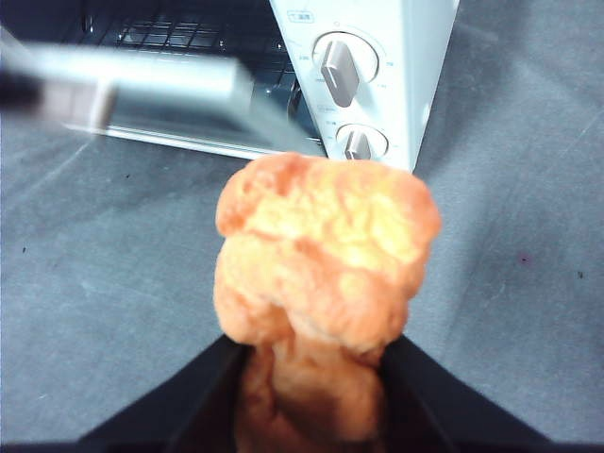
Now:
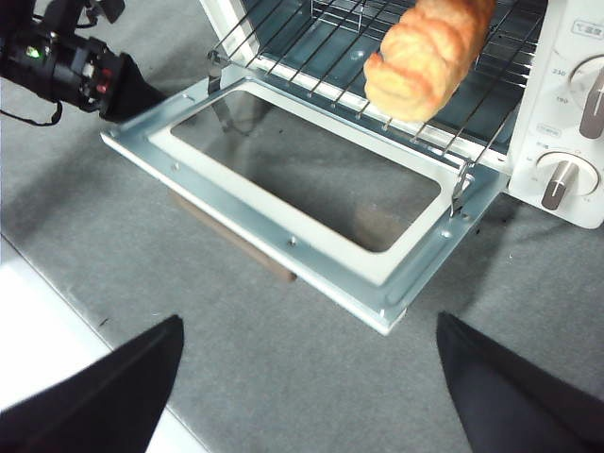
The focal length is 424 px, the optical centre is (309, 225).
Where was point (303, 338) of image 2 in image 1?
hidden
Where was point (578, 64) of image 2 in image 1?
[312, 47]
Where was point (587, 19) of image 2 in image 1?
[294, 9]
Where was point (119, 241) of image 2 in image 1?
out of view
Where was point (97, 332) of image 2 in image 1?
out of view
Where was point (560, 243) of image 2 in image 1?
hidden
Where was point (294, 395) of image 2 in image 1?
hidden
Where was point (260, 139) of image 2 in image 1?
[109, 187]
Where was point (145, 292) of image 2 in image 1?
[26, 377]
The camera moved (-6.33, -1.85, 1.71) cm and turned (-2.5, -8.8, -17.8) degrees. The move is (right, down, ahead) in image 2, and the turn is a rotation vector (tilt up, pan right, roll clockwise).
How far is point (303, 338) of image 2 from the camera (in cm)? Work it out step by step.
In image 1: hidden, so can't triangulate
Depth ~ 34.3 cm
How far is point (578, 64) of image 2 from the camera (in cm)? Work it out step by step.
In image 1: (312, 47)
Lens distortion: small
Corrected for the turn = (312, 47) rotated by (2.5, 8.8, 17.8) degrees = (437, 41)
Disparity in x = 437 - 578 = -141 px
Pixels from centre = 437 - 309 = 128 px
Depth = (focal length * move right - pixels from centre * move ahead) / disparity = (424 * (-6.33) - 128 * 1.71) / (-141) = (-2683.92 - 218.88) / (-141) = -2902.8 / (-141) = 20.6 cm
